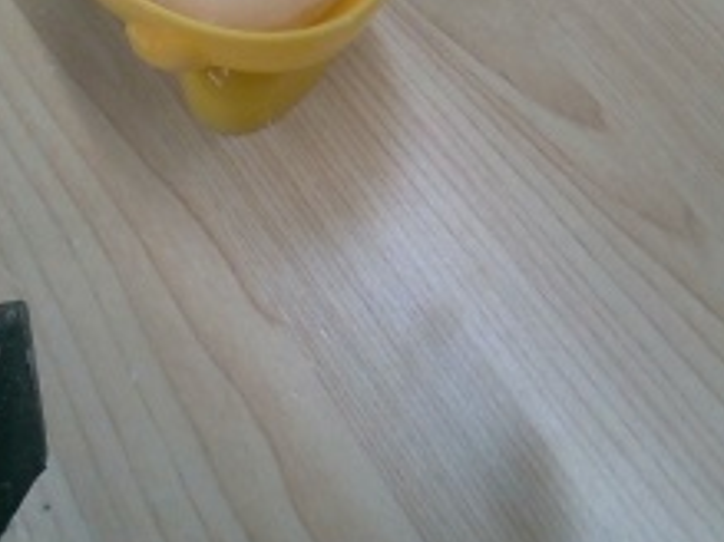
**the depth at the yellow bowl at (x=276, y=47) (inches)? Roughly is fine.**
5 inches

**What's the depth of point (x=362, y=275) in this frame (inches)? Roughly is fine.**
7 inches

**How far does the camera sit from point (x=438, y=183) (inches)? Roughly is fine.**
7 inches

